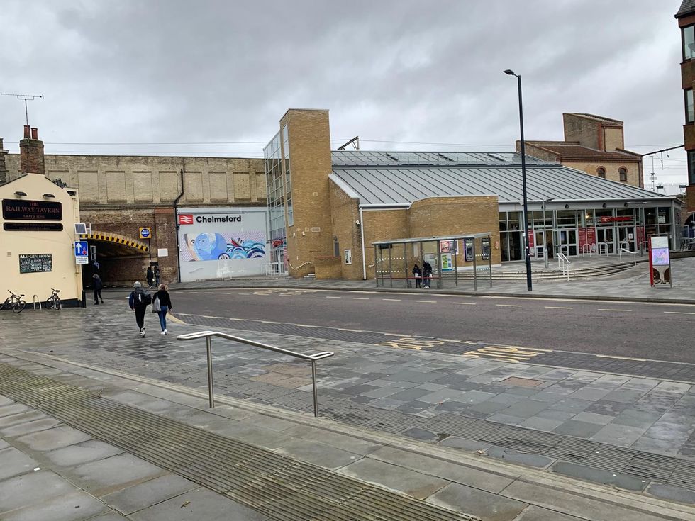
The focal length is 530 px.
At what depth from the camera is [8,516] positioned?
3852 millimetres

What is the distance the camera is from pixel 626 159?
52.4m

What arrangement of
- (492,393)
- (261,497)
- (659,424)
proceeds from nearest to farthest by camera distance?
(261,497) < (659,424) < (492,393)

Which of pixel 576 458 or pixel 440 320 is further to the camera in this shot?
pixel 440 320

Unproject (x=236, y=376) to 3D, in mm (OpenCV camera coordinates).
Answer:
(-1908, 1999, 9055)

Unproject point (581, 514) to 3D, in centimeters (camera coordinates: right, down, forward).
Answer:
(157, 171, 353)

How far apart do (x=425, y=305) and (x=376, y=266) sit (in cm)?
1059

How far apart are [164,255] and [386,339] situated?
35.1 meters

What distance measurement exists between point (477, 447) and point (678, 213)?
47.0m

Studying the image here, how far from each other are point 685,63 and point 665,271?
17280mm

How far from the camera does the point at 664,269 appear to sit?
21.1 m

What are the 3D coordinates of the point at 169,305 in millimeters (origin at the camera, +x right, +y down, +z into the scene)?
(-5132, 1306, 15156)

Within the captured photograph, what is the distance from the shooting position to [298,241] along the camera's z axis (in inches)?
1553

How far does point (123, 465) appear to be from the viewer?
4.79 meters

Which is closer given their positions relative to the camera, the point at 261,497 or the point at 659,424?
the point at 261,497

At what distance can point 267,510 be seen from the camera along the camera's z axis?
385 cm

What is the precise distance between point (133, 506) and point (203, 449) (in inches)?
45.1

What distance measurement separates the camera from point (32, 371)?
938 cm

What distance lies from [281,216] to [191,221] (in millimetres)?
7735

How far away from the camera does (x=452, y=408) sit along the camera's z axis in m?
6.70

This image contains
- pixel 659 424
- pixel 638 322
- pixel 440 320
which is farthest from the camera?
pixel 440 320

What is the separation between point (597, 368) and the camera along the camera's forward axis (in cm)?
851

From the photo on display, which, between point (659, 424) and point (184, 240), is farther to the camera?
point (184, 240)
